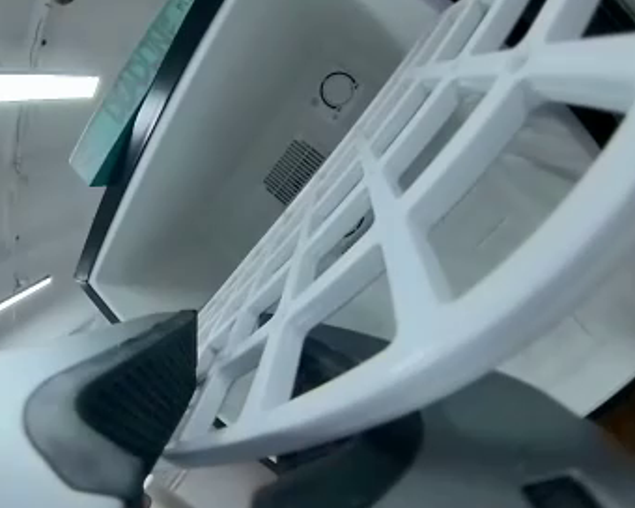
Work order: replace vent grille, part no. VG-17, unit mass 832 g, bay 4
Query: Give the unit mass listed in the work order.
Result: 832 g
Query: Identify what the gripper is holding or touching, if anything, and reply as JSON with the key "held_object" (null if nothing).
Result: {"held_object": "white grid-like rack"}
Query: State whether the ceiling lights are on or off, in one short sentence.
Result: The ceiling lights are on.
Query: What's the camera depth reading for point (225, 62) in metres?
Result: ~0.157 metres.
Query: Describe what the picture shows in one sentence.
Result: A tilted close-up shows a white grid-like rack at the gripper's dark-padded fingers, with a pale compartment containing a vent behind it and a teal item and lit ceiling lights at the upper left.
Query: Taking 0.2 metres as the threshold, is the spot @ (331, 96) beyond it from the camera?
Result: Yes.
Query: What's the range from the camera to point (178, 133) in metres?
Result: ~0.178 metres.
